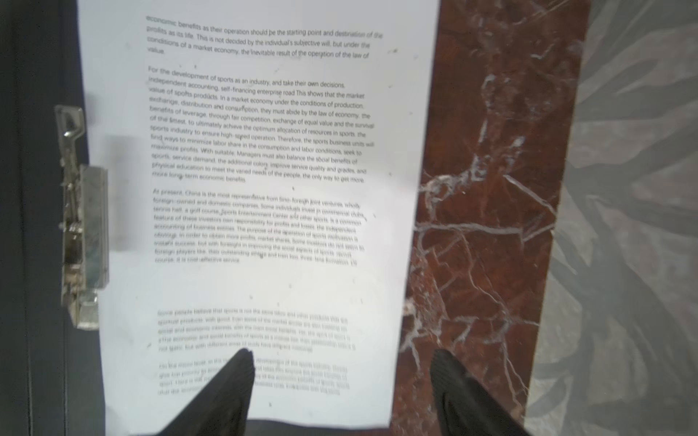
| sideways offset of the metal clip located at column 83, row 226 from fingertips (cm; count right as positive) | -14.4 |
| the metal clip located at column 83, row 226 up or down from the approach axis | up |
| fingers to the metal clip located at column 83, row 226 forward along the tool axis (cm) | 6.3 |
